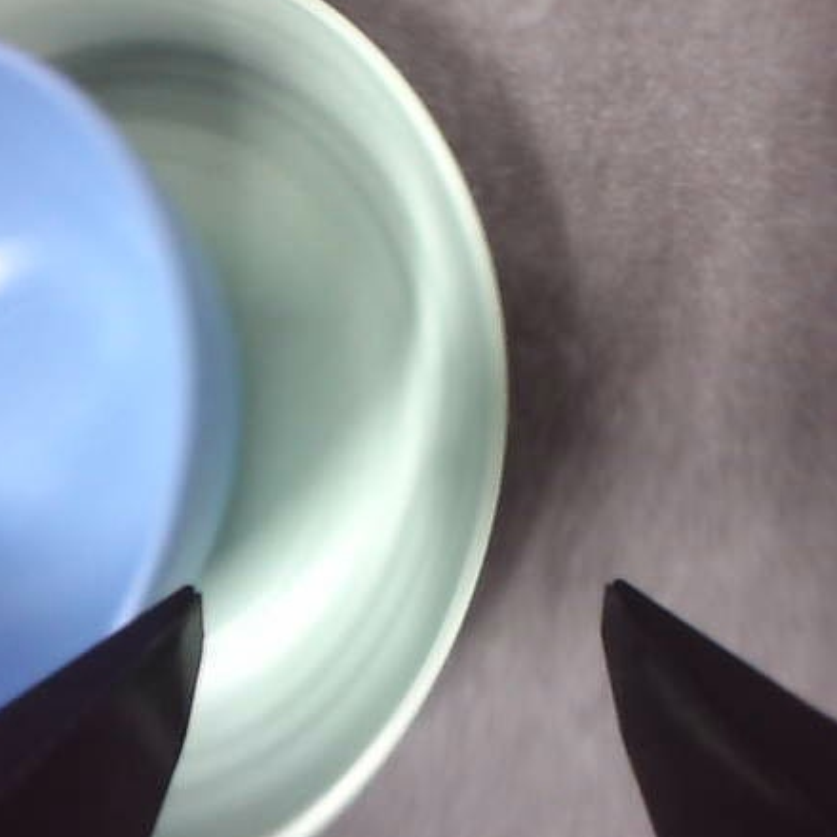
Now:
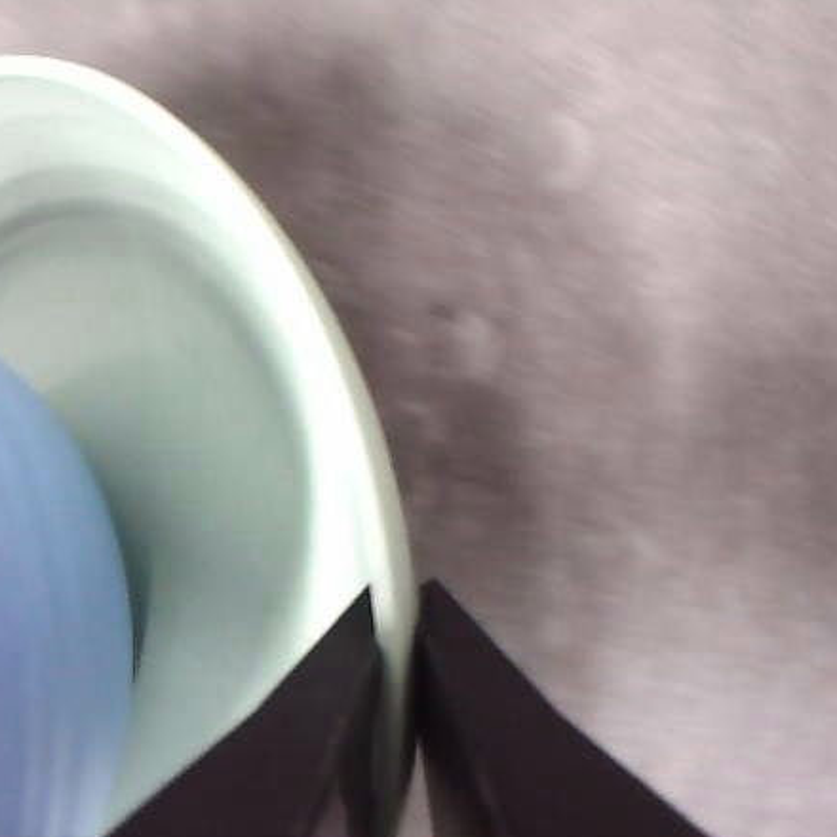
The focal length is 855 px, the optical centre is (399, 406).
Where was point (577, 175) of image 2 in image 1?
[535, 14]
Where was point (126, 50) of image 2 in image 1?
out of view
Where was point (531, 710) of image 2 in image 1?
on the gripper
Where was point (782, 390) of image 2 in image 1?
[704, 217]
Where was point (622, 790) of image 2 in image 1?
on the gripper
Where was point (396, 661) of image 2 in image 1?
moved
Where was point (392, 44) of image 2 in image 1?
out of view
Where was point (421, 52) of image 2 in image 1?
out of view
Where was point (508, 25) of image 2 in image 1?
out of view
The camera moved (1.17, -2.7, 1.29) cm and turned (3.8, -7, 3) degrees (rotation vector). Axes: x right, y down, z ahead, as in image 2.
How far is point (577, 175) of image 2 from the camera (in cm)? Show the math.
In image 1: (535, 14)
Lens distortion: small
With the camera's turn undone = (535, 14) rotated by (-3.8, 7, -3) degrees = (620, 63)
Parallax in y = 63 - 175 = -112 px
Pixels from centre = 63 - 406 = -343 px
Depth = (focal length * move down - pixels from centre * move ahead) / parallax = (855 * (-2.7) - (-343) * 1.29) / (-112) = (-2308.5 - (-442.47)) / (-112) = -1866.03 / (-112) = 16.7 cm
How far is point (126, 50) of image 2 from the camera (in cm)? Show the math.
In image 1: out of view, so can't triangulate
Depth ~ 22.1 cm
